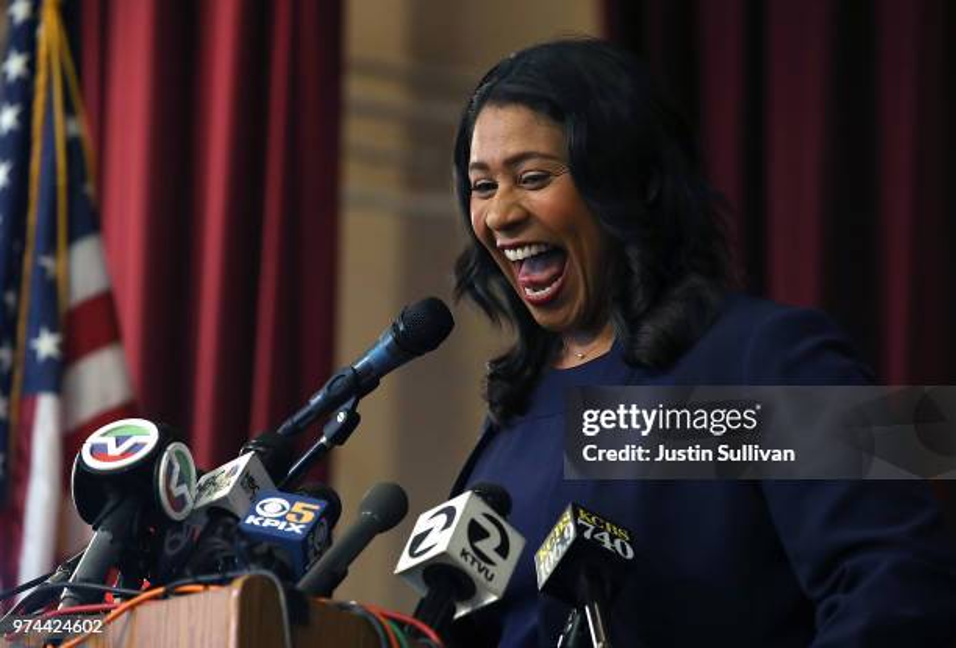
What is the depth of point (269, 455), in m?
5.23
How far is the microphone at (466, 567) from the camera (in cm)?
512.6
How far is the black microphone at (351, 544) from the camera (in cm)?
509.5
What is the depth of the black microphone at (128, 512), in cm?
513.2
